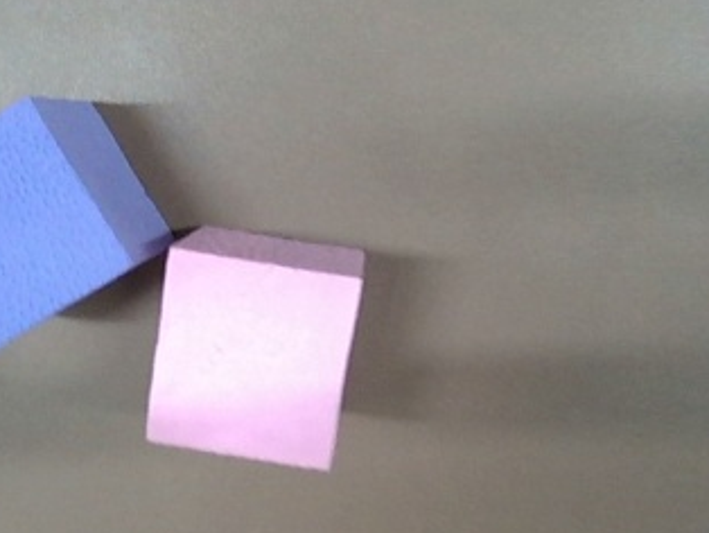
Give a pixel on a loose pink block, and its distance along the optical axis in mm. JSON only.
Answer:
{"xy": [251, 348], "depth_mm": 269}

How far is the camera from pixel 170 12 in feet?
1.014

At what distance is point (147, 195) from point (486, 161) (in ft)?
0.402

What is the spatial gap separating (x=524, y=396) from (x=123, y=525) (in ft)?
0.550

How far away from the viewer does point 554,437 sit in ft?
1.093

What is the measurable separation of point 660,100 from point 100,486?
25.5 cm

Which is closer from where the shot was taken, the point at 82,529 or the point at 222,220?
the point at 222,220

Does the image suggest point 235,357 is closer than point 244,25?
Yes

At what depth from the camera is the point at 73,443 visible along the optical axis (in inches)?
13.35

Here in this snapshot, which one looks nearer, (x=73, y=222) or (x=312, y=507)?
(x=73, y=222)

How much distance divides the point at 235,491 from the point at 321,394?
9.3 cm

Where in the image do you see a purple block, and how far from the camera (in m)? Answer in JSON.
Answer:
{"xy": [25, 224], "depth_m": 0.263}

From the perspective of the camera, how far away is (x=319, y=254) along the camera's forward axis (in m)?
0.301

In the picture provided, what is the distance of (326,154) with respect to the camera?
0.316 metres

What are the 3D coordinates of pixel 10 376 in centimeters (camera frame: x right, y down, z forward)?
(-13.5, 4.3, 33.5)

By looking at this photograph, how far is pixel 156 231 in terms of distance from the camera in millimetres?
306

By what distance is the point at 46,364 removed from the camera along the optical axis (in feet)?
1.094

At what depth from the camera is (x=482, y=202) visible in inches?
12.51

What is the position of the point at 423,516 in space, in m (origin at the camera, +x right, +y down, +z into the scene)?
(0.027, 0.098, 0.340)
